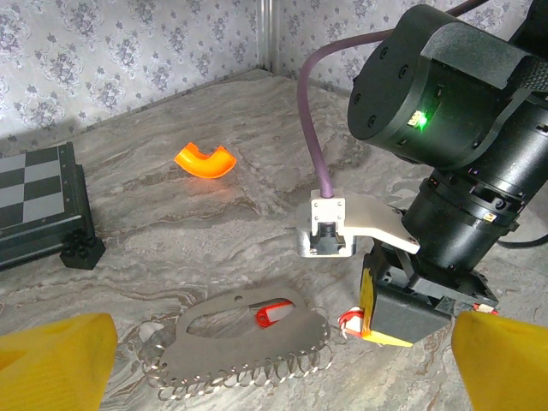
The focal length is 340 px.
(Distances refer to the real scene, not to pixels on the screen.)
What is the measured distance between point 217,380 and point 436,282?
195 millimetres

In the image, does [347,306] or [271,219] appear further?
[271,219]

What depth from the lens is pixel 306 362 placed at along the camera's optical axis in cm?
29.0

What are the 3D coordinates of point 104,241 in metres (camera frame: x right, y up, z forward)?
(-0.206, -0.042, 0.396)

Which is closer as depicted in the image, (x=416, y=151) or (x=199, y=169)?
(x=416, y=151)

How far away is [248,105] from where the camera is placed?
678 mm

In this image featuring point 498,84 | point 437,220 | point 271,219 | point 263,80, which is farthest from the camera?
point 263,80

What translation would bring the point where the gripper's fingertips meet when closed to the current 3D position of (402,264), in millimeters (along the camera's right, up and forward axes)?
(77, -1, 118)

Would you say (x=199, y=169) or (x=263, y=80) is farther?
(x=263, y=80)

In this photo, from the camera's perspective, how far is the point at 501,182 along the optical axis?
18.4 centimetres

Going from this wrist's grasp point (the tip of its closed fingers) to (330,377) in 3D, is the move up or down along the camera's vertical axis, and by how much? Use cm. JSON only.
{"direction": "down", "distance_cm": 11.0}

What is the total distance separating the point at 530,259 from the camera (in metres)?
0.381

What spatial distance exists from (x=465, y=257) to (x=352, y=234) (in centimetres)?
7.1

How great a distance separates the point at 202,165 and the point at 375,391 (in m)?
0.346

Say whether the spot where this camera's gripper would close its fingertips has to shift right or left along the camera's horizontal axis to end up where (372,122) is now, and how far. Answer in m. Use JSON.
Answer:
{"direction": "right", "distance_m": 0.047}

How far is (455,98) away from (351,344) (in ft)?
0.757

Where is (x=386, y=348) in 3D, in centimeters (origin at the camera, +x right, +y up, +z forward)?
(9.8, -12.8, 30.1)

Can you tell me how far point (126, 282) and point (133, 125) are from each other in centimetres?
36.1

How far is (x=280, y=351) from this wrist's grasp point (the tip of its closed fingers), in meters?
0.223

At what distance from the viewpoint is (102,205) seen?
443 mm

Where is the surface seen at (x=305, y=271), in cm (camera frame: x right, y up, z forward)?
(2.9, -7.1, 36.6)

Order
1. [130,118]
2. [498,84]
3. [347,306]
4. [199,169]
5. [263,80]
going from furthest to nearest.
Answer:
1. [263,80]
2. [130,118]
3. [199,169]
4. [347,306]
5. [498,84]

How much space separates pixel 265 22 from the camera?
83.3cm

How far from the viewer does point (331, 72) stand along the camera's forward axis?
2.660 feet

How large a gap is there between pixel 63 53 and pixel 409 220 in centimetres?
60.6

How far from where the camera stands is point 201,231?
0.410 metres

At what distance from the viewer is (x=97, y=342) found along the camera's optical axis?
0.085 m
